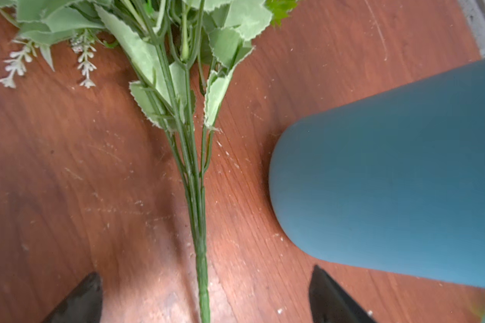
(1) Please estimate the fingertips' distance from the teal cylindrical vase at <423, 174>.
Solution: 0.092 meters
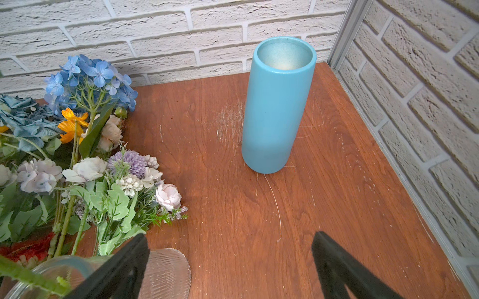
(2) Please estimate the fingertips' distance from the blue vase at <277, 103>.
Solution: 0.158 meters
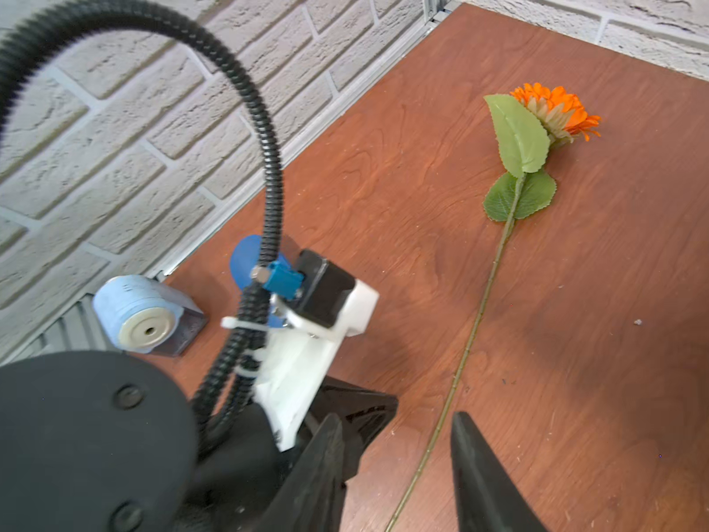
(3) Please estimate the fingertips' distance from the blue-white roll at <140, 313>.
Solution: 0.325 meters
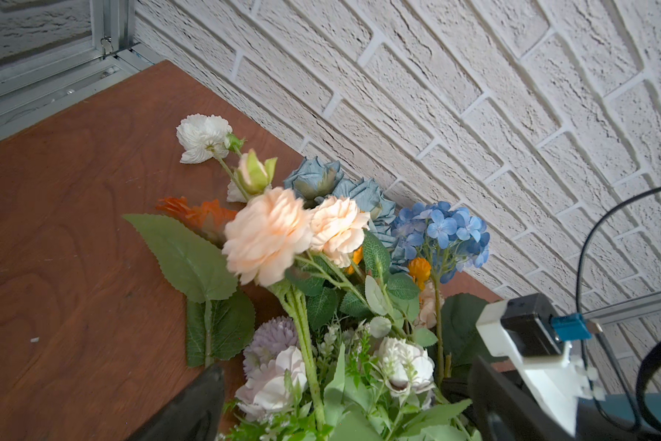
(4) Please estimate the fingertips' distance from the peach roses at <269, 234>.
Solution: 0.100 meters
